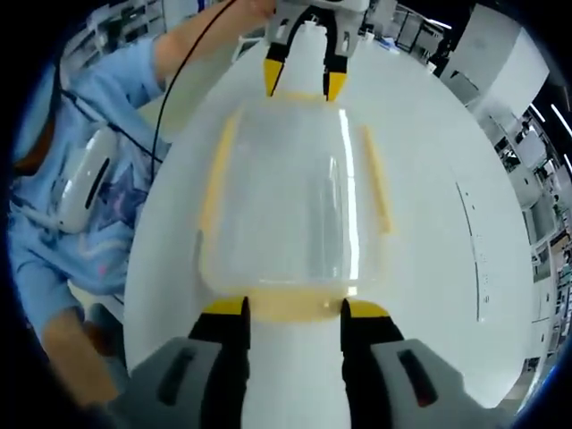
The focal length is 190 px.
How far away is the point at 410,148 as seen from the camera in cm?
31.3

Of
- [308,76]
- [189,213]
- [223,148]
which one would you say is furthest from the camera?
[308,76]

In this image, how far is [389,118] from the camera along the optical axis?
347 millimetres

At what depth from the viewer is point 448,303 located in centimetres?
19.5

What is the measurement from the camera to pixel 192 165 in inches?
9.50

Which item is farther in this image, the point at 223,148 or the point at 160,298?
the point at 223,148

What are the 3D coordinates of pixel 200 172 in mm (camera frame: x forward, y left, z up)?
(238, 137, 63)

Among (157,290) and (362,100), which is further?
(362,100)

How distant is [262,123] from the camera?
0.924 ft

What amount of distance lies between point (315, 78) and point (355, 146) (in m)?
0.265

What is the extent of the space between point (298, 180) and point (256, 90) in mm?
263

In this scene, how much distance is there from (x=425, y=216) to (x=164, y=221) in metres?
0.384

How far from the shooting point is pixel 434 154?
0.324m

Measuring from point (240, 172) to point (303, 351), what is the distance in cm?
22.8

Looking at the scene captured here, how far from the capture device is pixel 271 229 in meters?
0.208

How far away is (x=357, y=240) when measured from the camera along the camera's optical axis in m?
0.218

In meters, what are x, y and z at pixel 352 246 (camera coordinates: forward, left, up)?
(0.215, -0.066, -0.034)

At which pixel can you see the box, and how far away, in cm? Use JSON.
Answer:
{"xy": [290, 188], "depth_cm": 23.2}
